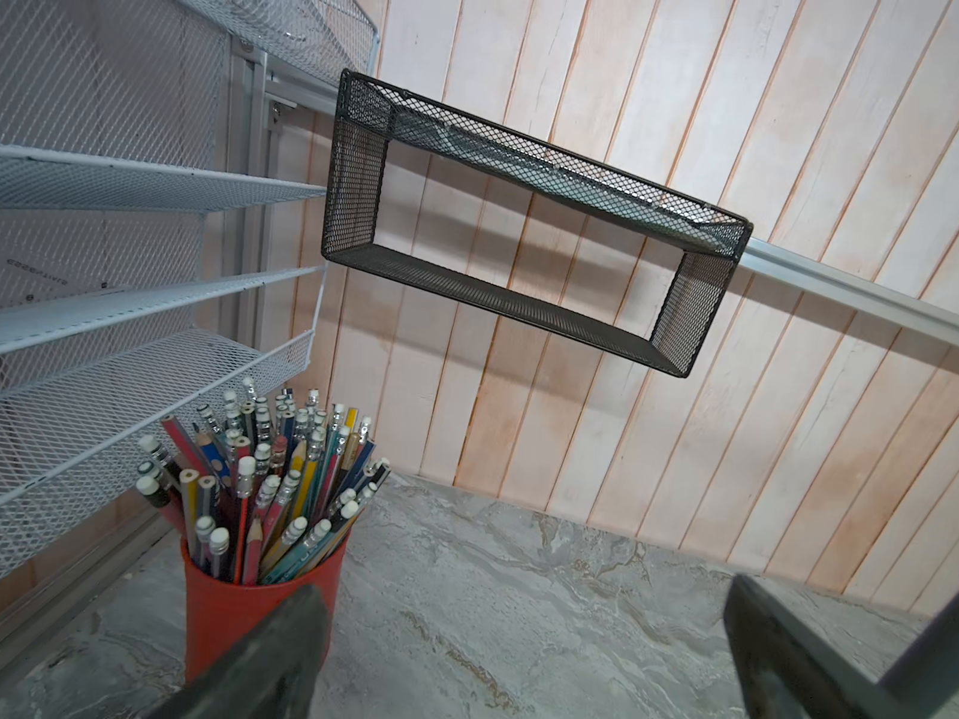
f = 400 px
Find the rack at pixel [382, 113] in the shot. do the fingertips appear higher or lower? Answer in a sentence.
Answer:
The fingertips are lower in the shot.
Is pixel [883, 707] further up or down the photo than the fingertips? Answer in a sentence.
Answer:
Pixel [883, 707] is further down in the photo.
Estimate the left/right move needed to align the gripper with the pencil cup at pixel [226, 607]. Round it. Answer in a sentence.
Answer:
The left/right gap between the gripper fingers and the pencil cup at pixel [226, 607] measures 17 cm to the left.
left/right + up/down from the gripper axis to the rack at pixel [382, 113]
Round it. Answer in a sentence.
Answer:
Relative to where the gripper currently aims, the rack at pixel [382, 113] lies 11 cm to the left and 11 cm up.
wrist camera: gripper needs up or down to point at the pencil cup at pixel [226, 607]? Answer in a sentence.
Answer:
To line up on the pencil cup at pixel [226, 607], the camera view shows the gripper should go down.
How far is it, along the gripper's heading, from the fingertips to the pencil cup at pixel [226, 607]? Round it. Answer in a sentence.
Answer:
The approach-axis offset between the TCP and the pencil cup at pixel [226, 607] is 8 cm.
